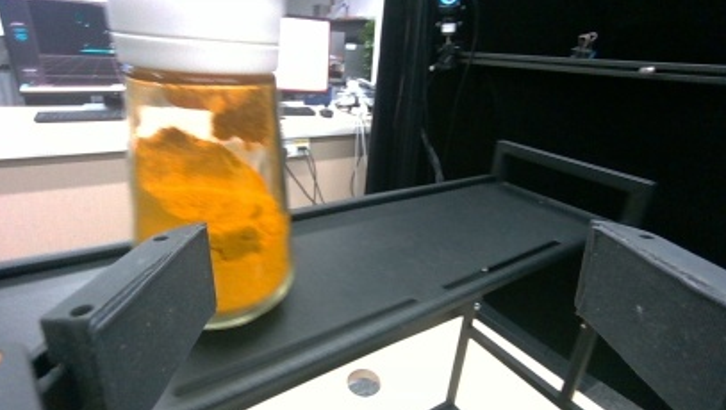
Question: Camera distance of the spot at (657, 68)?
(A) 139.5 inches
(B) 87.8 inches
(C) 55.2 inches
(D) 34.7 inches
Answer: D

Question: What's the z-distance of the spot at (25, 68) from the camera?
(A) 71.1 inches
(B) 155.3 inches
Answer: A

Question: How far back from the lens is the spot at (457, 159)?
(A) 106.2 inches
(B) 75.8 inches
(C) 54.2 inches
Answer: C

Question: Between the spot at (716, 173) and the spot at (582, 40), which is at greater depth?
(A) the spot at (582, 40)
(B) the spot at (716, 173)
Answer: A

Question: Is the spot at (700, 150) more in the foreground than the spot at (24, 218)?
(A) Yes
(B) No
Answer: A

